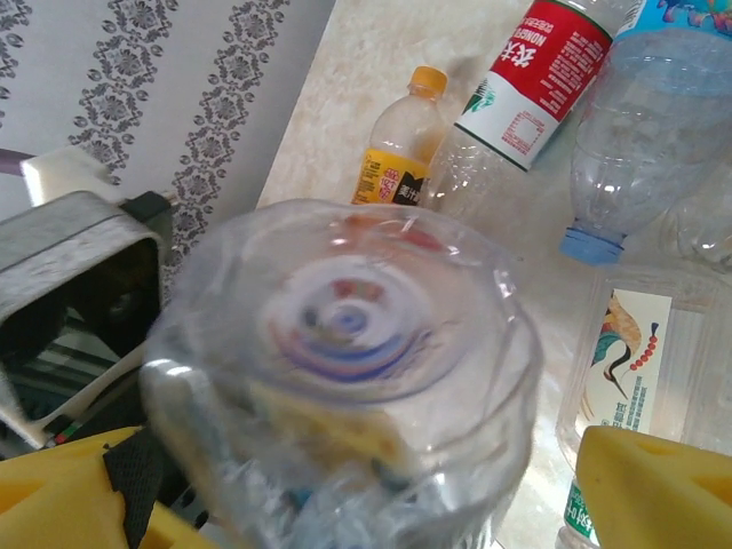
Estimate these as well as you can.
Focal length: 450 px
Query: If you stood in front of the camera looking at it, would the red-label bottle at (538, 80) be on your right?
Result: No
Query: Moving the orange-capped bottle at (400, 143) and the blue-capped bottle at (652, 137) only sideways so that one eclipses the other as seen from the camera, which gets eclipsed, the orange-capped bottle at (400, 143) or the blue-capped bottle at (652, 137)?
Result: The orange-capped bottle
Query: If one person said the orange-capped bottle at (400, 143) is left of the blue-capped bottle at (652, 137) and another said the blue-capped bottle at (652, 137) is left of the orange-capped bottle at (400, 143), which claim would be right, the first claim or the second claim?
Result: The first claim
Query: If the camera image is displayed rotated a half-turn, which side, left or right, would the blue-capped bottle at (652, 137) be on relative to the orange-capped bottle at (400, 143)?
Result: Left
